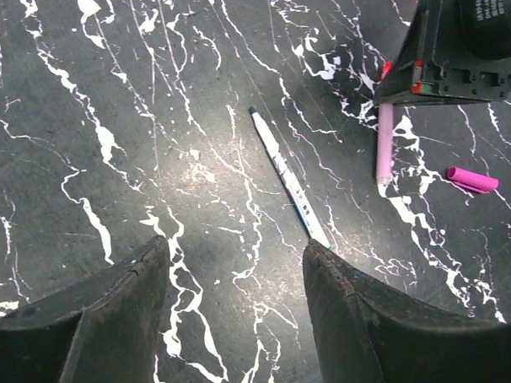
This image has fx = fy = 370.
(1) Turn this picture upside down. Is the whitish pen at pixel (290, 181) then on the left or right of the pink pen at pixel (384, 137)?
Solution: right
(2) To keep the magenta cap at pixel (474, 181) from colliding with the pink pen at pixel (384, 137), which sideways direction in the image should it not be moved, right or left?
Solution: left
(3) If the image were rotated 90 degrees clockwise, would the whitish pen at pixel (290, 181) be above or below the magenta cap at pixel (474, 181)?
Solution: above
